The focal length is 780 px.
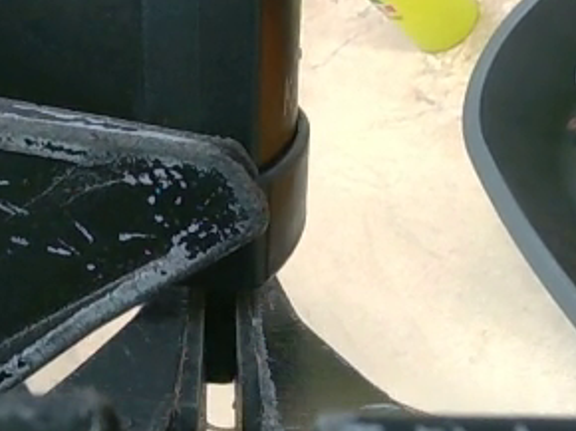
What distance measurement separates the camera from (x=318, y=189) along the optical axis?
48.5 cm

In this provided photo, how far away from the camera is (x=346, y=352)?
1.338ft

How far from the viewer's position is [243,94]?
101mm

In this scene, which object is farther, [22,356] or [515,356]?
[515,356]

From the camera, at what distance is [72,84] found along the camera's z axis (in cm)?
15.8

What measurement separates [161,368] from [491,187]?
0.766 feet

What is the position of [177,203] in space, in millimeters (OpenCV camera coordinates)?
(-14, -2, 96)

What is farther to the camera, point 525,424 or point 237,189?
point 237,189

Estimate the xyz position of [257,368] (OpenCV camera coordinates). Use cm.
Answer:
(-0.4, 1.7, 8.9)

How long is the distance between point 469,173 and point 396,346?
0.311 feet

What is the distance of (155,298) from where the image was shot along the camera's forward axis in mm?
113

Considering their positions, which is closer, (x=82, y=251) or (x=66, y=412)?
(x=66, y=412)

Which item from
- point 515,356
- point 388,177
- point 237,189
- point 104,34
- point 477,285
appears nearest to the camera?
point 237,189

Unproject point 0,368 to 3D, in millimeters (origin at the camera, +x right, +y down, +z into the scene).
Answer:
(-38, 20, 103)

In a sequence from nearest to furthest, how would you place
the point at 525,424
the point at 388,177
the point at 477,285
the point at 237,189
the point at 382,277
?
1. the point at 525,424
2. the point at 237,189
3. the point at 477,285
4. the point at 382,277
5. the point at 388,177

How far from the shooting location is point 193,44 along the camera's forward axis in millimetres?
98

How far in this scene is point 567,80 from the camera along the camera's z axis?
0.349 meters

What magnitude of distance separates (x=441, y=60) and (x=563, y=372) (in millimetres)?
206

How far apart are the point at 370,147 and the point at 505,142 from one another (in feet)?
0.479

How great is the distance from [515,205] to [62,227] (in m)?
0.222

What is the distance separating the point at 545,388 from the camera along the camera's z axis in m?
0.322

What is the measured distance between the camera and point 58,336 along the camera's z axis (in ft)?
0.333
